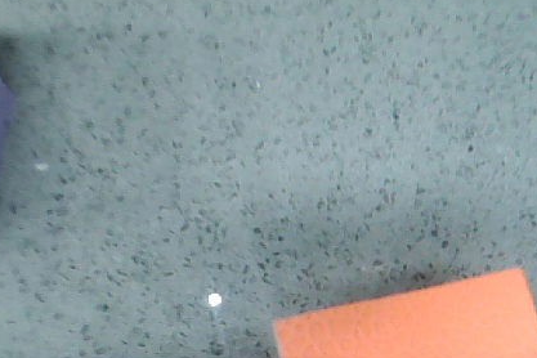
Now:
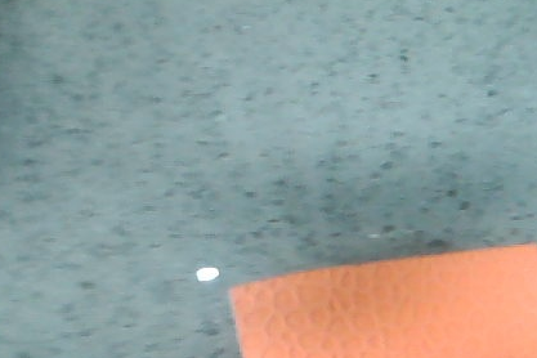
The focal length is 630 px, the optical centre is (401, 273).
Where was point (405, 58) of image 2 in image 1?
[397, 116]
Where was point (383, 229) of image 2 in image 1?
[373, 263]
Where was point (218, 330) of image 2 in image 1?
[222, 350]
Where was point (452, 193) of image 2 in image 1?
[434, 233]
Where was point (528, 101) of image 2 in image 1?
[501, 156]
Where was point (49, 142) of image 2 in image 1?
[79, 179]
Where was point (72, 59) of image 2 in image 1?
[102, 107]
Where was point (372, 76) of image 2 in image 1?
[368, 131]
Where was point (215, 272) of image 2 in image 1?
[222, 298]
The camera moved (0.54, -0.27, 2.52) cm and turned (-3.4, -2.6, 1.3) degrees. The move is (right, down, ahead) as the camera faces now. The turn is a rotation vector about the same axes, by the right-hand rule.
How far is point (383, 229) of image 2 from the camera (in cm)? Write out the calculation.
Match in image 1: (373, 263)
Lens distortion: small
Corrected for the turn = (373, 263) rotated by (3.4, 2.6, -1.3) degrees = (401, 226)
Shift in x = 401 − 383 = 18 px
Pixels from centre = 401 − 401 = 0 px
Depth = (focal length × move right − pixels from centre × move ahead) / shift = (630 × 0.54 − 0 × 2.52) / 18 = (340.2 − 0) / 18 = 340.2 / 18 = 18.9 cm
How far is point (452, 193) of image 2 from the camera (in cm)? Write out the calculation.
Match in image 1: (434, 233)
Lens distortion: small
Corrected for the turn = (434, 233) rotated by (3.4, 2.6, -1.3) degrees = (462, 194)
Shift in x = 462 − 452 = 10 px
Pixels from centre = 462 − 401 = 61 px
Depth = (focal length × move right − pixels from centre × move ahead) / shift = (630 × 0.54 − 61 × 2.52) / 10 = (340.2 − 153.72) / 10 = 186.48 / 10 = 18.6 cm
